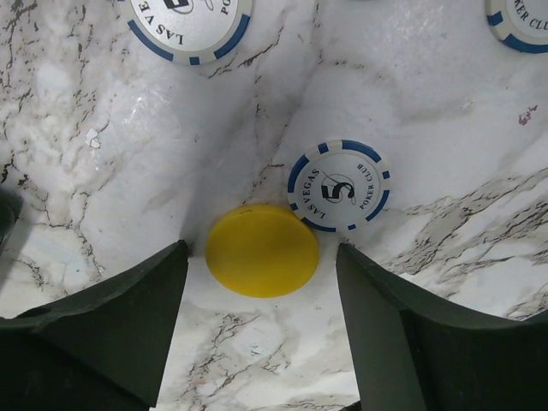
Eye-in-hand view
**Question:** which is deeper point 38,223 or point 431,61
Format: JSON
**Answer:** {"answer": "point 38,223"}

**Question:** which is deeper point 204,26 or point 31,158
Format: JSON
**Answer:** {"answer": "point 31,158"}

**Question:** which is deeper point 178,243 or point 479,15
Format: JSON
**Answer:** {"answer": "point 178,243"}

